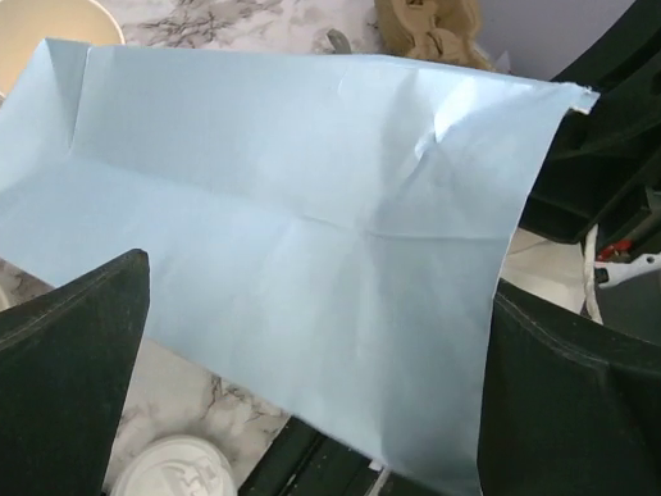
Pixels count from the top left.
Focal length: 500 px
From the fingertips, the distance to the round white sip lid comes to 0.339 m.
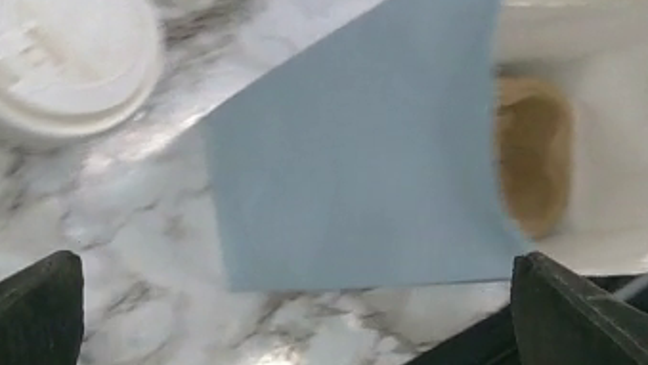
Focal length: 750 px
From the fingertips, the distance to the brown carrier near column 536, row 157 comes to 0.346 m.
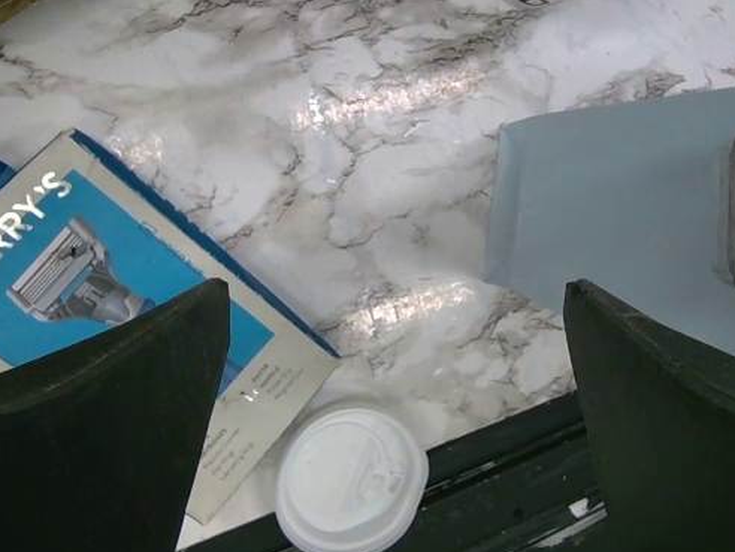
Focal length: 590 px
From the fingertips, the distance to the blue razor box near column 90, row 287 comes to 0.217 m.
